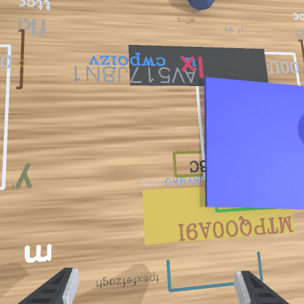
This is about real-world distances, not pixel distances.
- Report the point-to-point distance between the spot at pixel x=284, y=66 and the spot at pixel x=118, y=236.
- roughly 17.1 cm
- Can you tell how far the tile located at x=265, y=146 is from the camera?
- roughly 18.2 cm
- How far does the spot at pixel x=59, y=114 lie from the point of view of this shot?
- roughly 17.2 cm
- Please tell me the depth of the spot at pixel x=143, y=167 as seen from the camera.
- roughly 17.3 cm
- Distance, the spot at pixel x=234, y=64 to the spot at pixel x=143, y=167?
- roughly 10.2 cm
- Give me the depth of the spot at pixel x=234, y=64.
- roughly 19.5 cm
